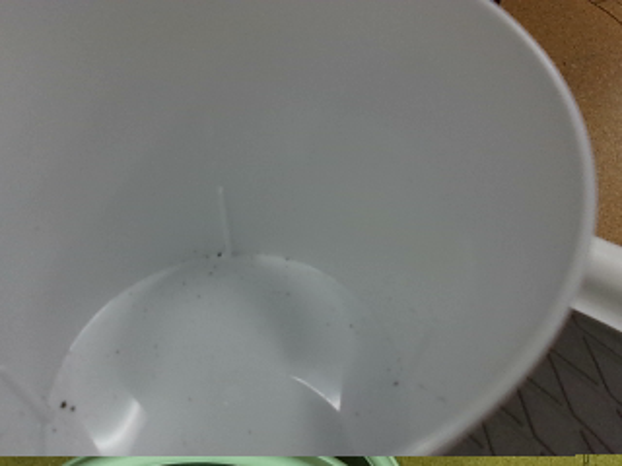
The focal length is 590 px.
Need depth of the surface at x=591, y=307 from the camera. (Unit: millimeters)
136
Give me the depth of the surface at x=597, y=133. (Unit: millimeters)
458
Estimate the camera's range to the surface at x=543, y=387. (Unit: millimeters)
127
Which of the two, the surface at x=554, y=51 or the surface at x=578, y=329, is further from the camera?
surface at x=554, y=51
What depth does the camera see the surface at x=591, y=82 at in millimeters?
501
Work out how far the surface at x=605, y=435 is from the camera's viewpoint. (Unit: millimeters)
121
